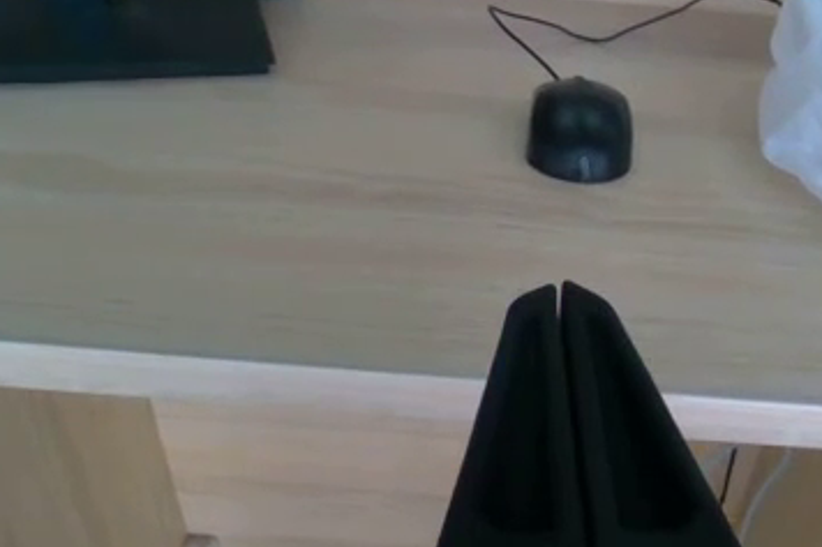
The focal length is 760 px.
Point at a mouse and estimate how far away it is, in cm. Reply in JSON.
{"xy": [580, 148], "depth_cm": 35.9}
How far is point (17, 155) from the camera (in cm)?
34.8
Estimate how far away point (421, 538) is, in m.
1.04
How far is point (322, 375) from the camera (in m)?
0.24
